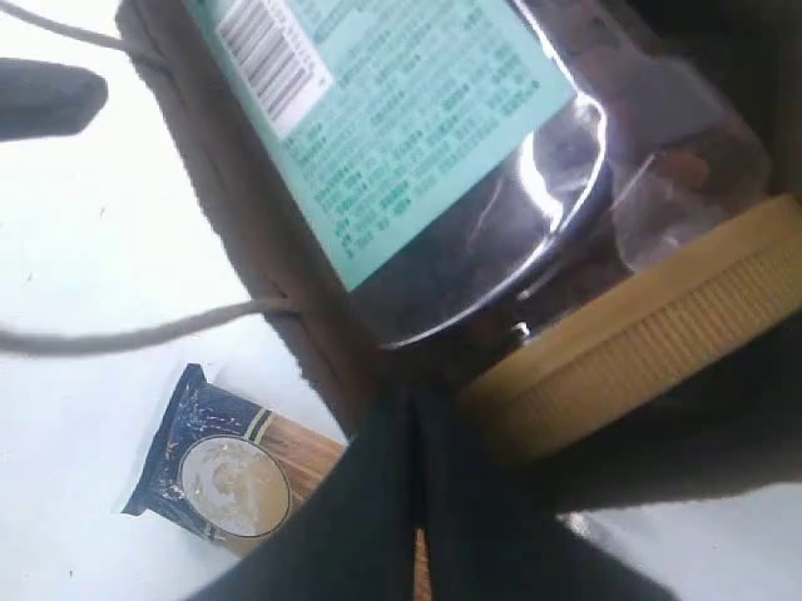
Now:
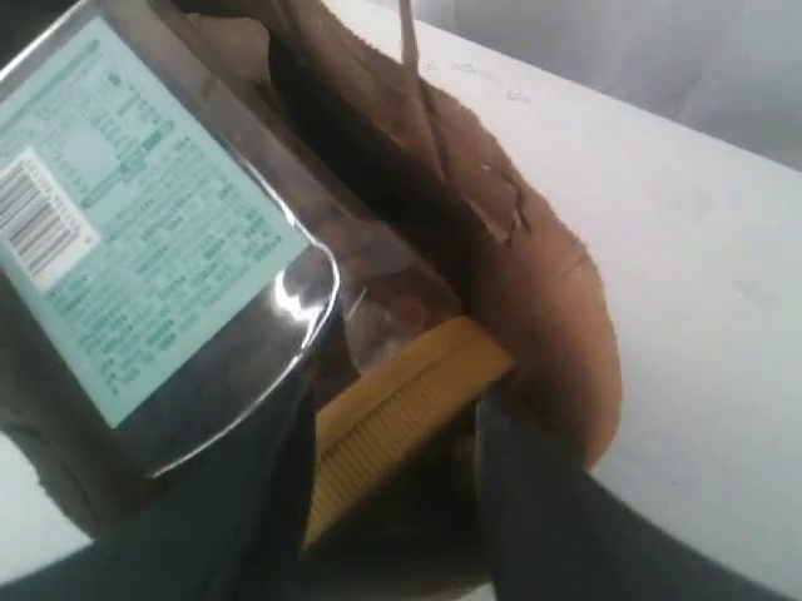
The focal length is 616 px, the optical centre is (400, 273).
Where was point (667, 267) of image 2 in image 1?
out of view
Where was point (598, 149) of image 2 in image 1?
out of view
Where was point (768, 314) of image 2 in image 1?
out of view
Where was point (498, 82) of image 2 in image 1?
out of view
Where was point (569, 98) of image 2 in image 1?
out of view
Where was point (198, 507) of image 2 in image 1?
on the gripper
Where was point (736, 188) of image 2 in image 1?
out of view
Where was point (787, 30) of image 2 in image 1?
out of view
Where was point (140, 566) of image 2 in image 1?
on the gripper
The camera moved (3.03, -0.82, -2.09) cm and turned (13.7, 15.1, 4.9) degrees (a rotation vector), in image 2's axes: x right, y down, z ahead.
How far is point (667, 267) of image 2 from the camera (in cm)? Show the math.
Match in image 1: out of view, so can't triangulate
Estimated depth ≈ 43.7 cm
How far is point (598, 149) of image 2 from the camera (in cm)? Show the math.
Match in image 1: out of view, so can't triangulate
Estimated depth ≈ 48.2 cm
